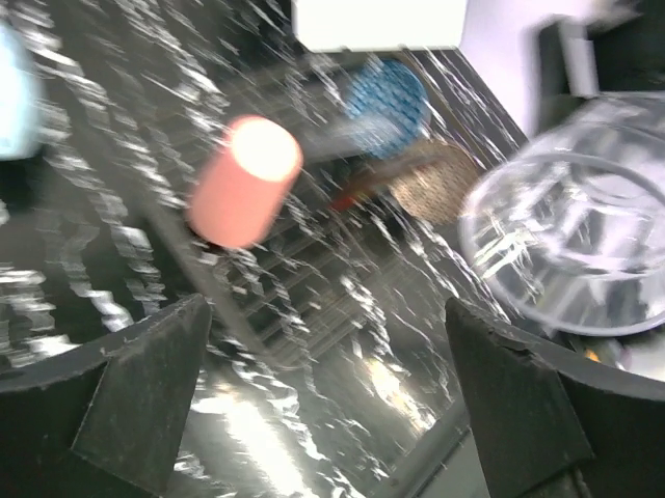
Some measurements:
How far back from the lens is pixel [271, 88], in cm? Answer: 58.2 centimetres
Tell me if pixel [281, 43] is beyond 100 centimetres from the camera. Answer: no
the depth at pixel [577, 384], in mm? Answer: 74 millimetres
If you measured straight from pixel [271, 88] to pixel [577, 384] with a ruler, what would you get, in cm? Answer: 58.7 centimetres
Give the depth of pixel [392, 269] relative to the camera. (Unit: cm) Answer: 55.2 centimetres
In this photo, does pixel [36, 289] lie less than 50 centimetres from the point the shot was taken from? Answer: yes
